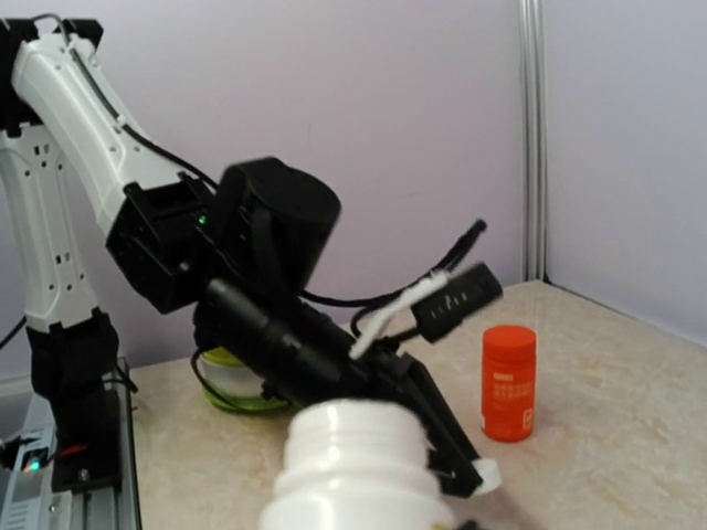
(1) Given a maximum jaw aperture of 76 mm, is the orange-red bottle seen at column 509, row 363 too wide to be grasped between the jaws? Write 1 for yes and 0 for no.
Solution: 0
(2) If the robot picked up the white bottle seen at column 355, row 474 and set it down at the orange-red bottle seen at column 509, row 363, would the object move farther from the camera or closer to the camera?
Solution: farther
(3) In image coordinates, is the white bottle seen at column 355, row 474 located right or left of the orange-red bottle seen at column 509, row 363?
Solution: left
